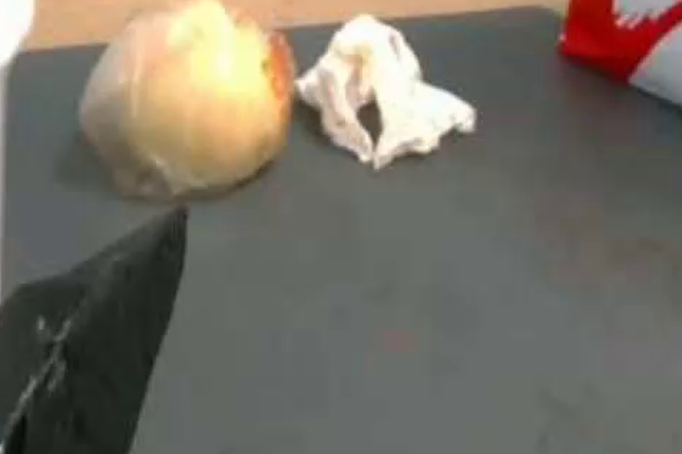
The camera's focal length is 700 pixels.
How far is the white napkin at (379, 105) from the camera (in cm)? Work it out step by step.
Real size ≈ 5.6 cm
Edge pixels: (339, 145), (419, 67)
Size in pixels = √((419 − 339)² + (145 − 67)²) = 112 px
Distance = focal length × real size ÷ size in pixels = 700 × 5.6 ÷ 112 = 35.0 cm
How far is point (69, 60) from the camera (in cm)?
39.2
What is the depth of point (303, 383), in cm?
23.6
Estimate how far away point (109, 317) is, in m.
0.099
